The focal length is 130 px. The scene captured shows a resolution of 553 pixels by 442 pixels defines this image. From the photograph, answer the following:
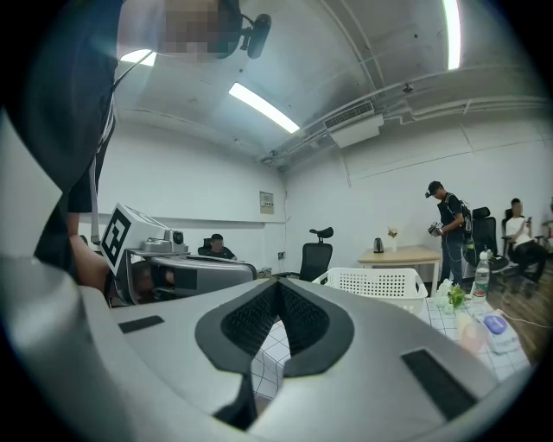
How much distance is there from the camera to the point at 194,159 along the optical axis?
2.201m

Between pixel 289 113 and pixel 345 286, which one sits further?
pixel 289 113

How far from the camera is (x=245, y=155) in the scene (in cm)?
311.0

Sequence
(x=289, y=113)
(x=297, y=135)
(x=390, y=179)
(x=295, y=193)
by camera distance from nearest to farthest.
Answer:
1. (x=390, y=179)
2. (x=289, y=113)
3. (x=297, y=135)
4. (x=295, y=193)

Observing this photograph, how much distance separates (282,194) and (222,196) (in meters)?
1.856

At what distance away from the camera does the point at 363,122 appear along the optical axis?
1.682m

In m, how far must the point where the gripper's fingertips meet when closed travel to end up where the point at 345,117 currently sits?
2.641

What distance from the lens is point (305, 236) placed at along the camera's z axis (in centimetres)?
331.1

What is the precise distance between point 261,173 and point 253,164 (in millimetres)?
312

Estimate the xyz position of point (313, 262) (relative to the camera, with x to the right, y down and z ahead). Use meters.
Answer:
(0.451, 0.586, 1.557)

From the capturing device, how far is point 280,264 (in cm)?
348.8

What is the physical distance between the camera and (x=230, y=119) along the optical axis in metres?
2.071

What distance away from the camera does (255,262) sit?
116.59 inches

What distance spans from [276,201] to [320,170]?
4.733 ft

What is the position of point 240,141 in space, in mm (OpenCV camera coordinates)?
(-772, -1585, 2445)

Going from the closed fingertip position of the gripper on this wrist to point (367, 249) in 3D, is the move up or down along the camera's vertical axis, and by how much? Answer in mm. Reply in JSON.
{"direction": "down", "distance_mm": 583}

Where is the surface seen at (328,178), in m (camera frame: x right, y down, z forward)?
(1.221, -0.916, 2.908)

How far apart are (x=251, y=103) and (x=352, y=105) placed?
1.619 m

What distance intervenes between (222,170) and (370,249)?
132.44 inches

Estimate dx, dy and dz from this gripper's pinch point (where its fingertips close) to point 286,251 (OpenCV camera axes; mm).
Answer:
(270, 980, 3629)

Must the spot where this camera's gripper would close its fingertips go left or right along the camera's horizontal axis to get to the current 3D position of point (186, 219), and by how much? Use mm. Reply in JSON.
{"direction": "left", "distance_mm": 1639}

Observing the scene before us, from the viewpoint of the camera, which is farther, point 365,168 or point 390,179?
point 365,168

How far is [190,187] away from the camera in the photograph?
83.57 inches

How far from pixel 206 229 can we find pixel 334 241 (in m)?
2.699

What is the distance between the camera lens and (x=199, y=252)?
2.003 metres

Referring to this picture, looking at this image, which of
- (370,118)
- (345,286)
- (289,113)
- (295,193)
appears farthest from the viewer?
(295,193)

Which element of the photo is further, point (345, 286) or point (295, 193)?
point (295, 193)
